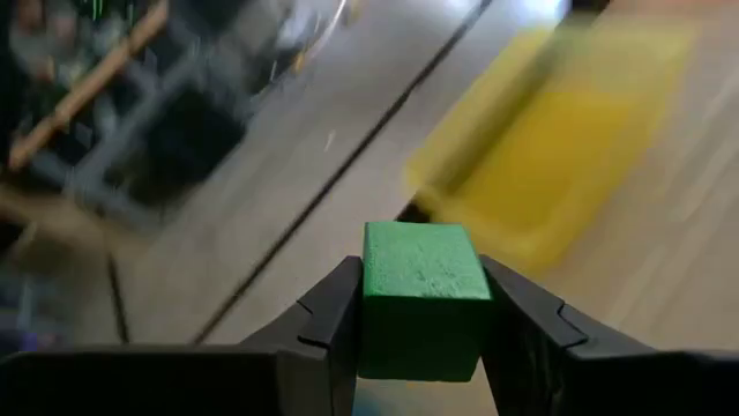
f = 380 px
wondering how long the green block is 3.9 cm
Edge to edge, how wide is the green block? 2.8 cm
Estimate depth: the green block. 8.0 cm
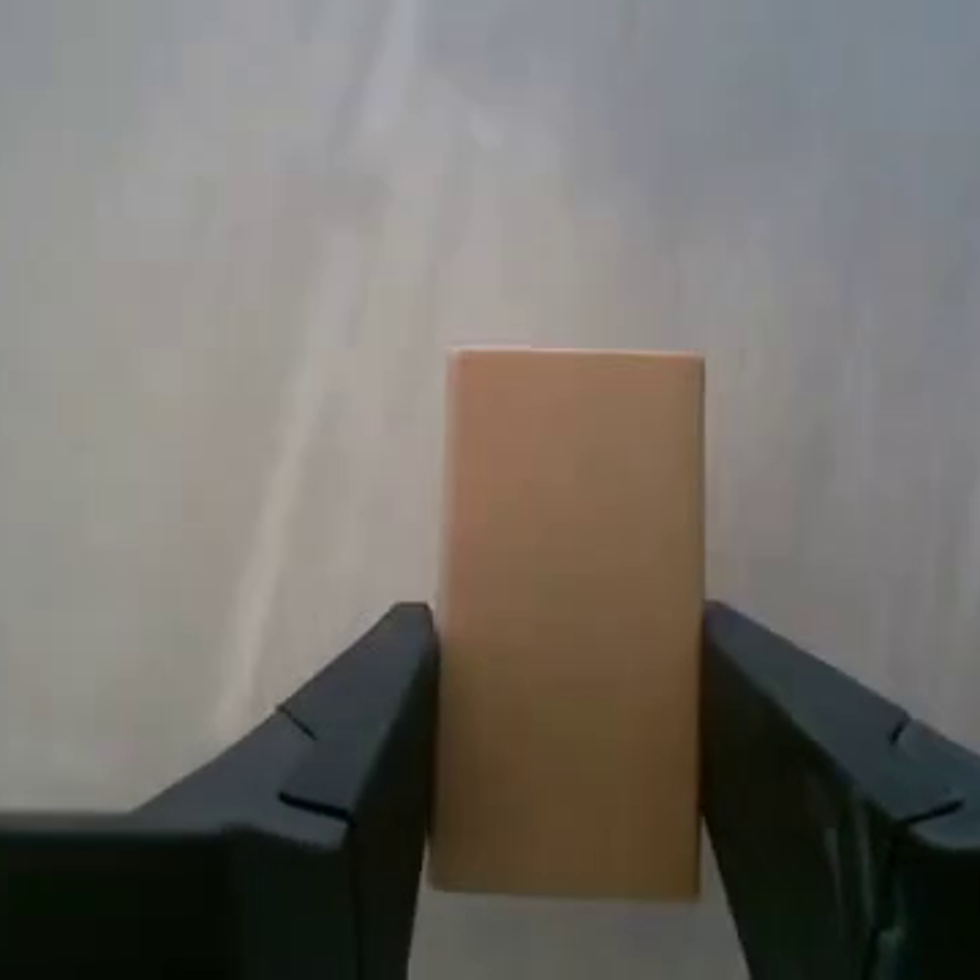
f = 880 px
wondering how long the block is 6.0 cm
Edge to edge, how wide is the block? 2.8 cm
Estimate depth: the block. 10.1 cm
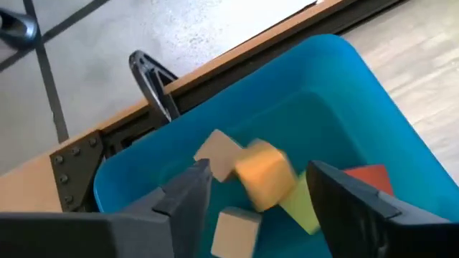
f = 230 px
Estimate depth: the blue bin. 19.2 cm
